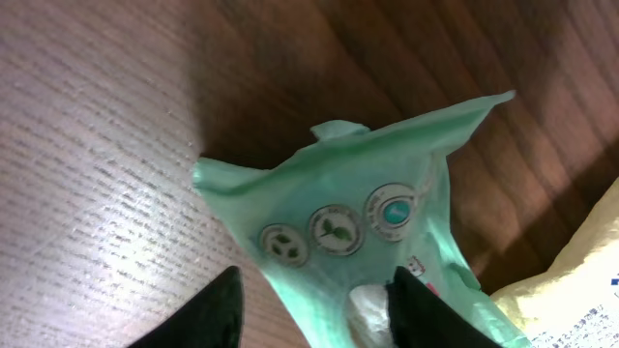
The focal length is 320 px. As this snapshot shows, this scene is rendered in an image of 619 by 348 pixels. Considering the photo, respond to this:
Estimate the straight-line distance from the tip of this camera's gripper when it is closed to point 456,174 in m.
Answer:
0.068

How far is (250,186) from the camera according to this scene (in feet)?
0.290

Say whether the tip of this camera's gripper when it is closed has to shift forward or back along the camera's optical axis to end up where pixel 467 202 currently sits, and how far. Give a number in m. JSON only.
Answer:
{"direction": "forward", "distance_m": 0.028}

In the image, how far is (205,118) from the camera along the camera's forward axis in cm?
9.1

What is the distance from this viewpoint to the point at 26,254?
0.312 ft

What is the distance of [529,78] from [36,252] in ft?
0.560

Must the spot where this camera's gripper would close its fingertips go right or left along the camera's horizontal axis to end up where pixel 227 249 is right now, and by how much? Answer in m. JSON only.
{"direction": "left", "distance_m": 0.028}

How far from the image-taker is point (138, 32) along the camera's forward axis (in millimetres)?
79

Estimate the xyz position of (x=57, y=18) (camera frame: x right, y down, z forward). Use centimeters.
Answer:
(-6.1, -3.7, 7.5)

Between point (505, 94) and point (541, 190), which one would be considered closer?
point (505, 94)

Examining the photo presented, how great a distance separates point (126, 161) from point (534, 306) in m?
0.148

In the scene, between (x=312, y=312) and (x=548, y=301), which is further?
(x=548, y=301)

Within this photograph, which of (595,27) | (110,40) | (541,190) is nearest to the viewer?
(110,40)

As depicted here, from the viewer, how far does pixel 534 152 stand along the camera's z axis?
4.75 inches

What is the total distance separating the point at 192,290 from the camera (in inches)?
4.44

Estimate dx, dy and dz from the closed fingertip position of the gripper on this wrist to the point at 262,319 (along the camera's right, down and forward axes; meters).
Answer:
(-0.019, 0.024, 0.030)

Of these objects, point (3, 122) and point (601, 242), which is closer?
point (3, 122)

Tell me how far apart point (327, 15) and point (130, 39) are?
0.171 ft

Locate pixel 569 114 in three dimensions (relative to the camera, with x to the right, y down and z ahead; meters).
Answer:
(0.097, -0.023, 0.117)

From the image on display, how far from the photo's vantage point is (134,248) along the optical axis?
0.102 metres

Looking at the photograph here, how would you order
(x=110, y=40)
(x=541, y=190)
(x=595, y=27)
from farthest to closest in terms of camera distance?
(x=541, y=190), (x=595, y=27), (x=110, y=40)

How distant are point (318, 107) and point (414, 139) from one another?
0.030 m

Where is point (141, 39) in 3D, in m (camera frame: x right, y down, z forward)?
(-0.044, -0.035, 0.080)

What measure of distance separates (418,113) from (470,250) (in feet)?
0.226

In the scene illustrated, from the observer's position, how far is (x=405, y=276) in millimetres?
84

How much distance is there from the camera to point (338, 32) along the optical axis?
3.52 inches

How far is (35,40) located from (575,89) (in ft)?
0.549
